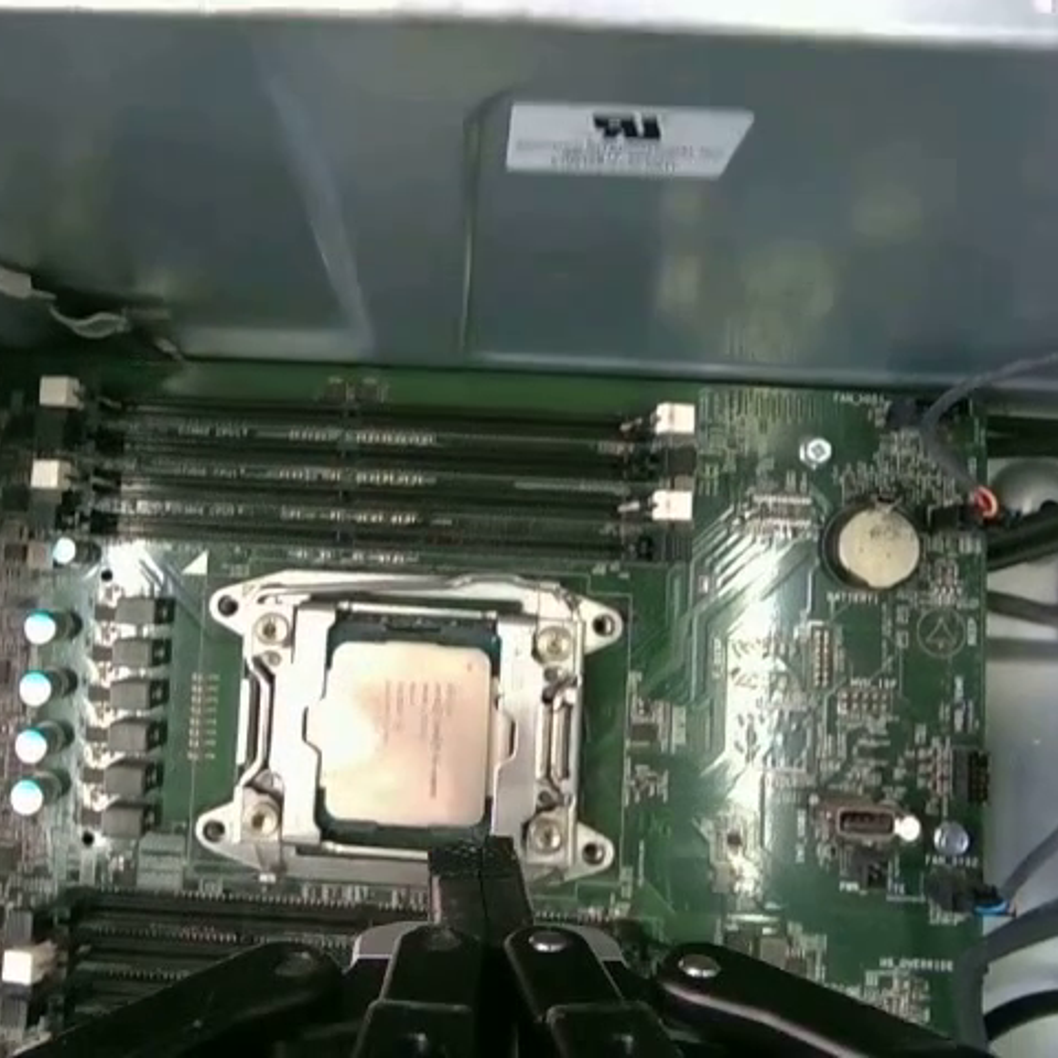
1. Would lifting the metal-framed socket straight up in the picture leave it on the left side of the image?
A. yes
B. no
A
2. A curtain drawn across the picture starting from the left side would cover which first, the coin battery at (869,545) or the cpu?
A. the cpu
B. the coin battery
A
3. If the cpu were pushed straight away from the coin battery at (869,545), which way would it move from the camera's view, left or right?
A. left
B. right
A
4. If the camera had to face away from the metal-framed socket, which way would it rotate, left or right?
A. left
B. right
B
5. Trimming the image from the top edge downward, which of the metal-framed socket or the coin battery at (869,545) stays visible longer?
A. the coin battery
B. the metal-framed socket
B
